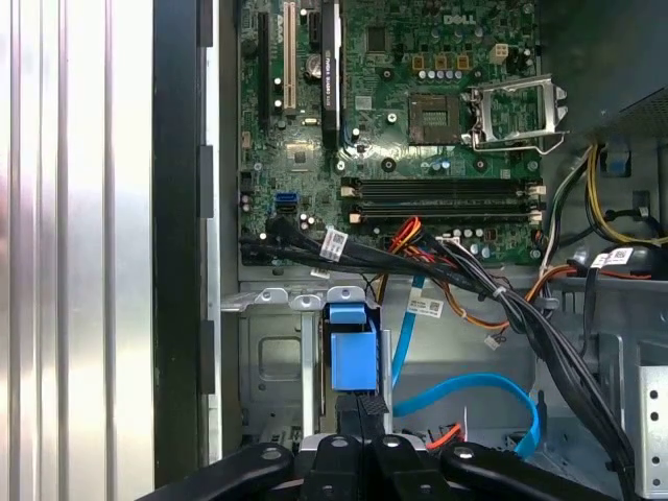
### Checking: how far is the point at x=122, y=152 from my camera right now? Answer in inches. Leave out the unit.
13.9

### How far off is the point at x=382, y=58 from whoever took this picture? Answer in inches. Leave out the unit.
13.4

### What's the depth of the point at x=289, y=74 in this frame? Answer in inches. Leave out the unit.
12.9

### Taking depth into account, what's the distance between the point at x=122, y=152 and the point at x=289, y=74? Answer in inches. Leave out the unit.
6.2

